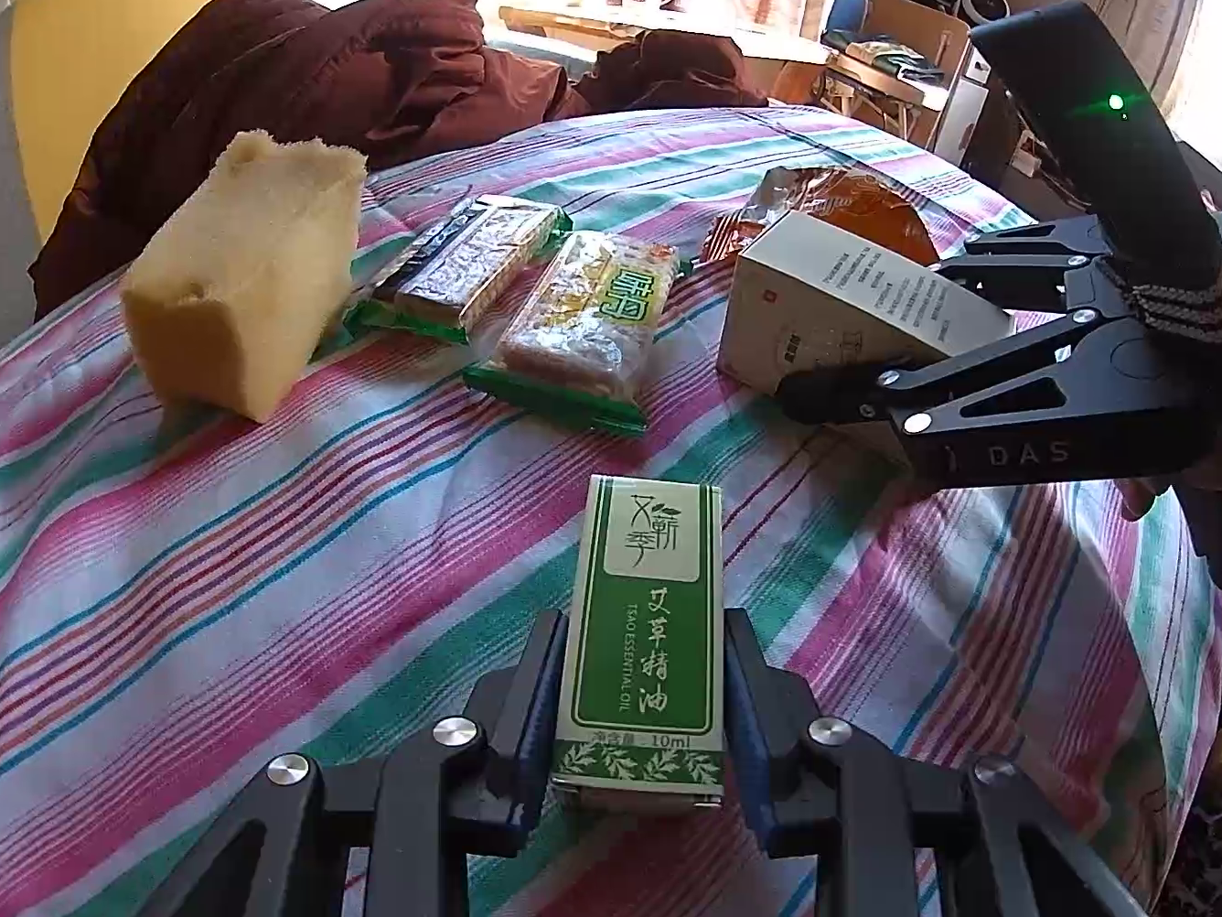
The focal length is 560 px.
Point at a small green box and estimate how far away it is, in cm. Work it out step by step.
Position in the image: (644, 641)
Opposite edges: (570, 629), (723, 645)
Size in pixels = sqrt((723 - 570)^2 + (645 - 629)^2) = 154 px
Actual size ≈ 3.0 cm
Distance = focal length * actual size / size in pixels = 560 * 3.0 / 154 = 10.9 cm
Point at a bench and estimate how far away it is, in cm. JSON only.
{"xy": [196, 568], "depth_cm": 12.6}
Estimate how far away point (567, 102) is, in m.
0.405
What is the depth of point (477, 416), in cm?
17.9
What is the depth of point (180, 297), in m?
0.116
